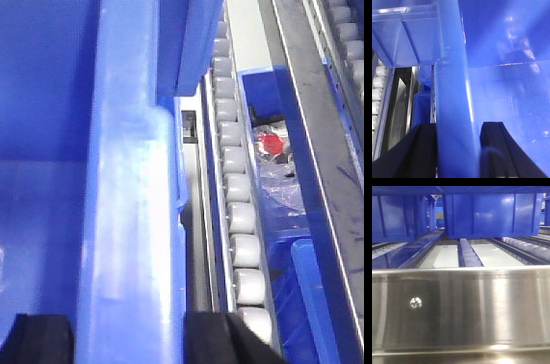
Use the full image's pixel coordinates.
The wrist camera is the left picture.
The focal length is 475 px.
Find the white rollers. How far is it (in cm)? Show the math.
Location: (239, 221)
Endpoints: (223, 185), (251, 181)
Apparent span = √((251 - 223)² + (185 - 181)²) = 28 px
Actual span ≈ 2.8 cm
Depth = focal length × actual span / apparent span = 475 × 2.8 / 28 = 47.5 cm
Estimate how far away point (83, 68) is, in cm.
24.7
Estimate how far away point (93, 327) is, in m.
0.098
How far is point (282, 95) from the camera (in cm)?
53.7
